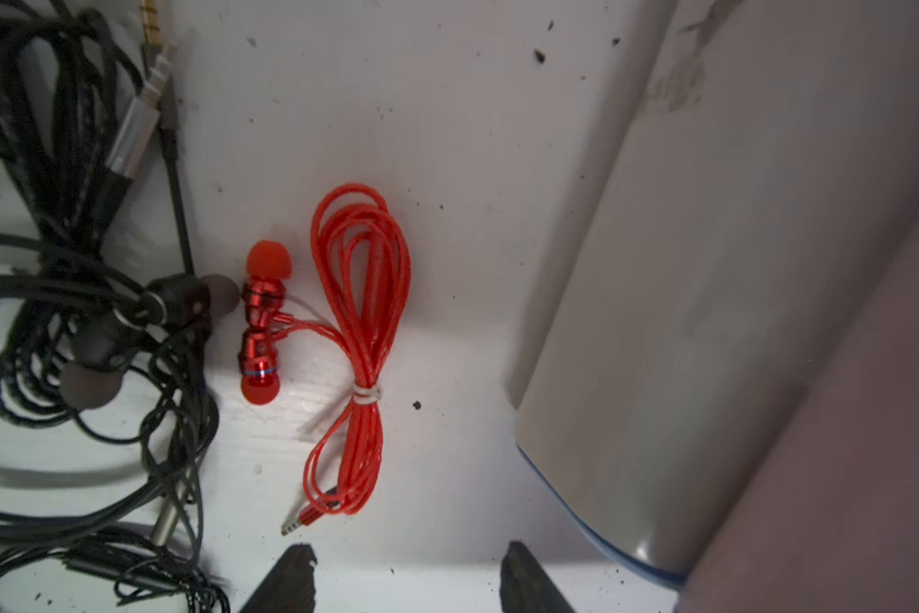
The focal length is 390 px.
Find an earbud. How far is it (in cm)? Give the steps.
Location: (267, 261)
Edges: (254, 403), (271, 240)
Size in the image = sqrt((271 - 254)**2 + (403 - 240)**2) = 164 px
True size ~ 4.7 cm
Distance from the camera = focal length * true size / size in the image = 390 * 4.7 / 164 = 11.2 cm
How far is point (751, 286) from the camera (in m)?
0.081
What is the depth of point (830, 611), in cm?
6.3
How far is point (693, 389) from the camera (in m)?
0.089
